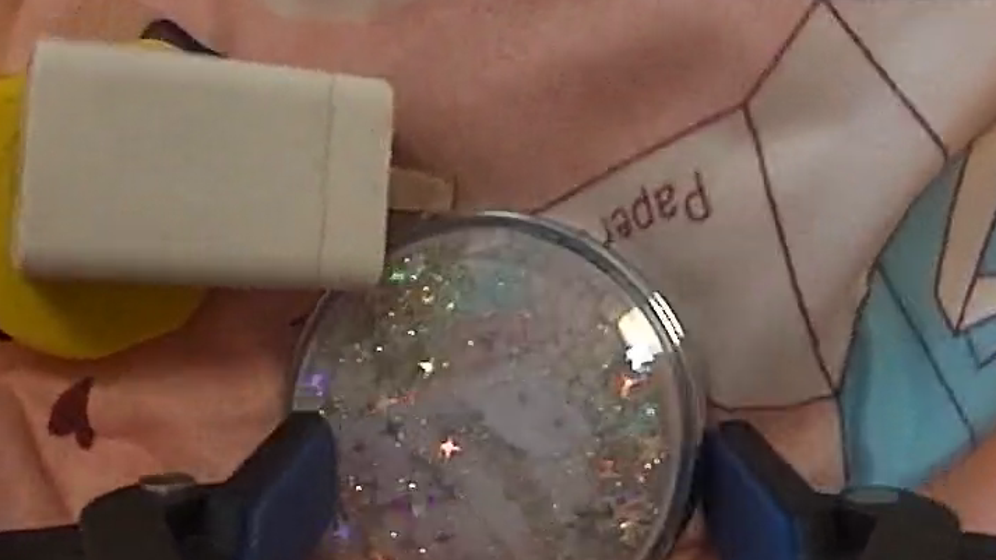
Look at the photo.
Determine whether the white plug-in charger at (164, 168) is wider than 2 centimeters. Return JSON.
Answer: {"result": true}
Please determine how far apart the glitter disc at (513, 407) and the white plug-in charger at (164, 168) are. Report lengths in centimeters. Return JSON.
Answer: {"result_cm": 5.6}
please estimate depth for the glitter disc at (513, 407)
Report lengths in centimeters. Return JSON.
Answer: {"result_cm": 13.5}
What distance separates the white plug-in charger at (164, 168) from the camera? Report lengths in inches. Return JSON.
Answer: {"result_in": 5.3}
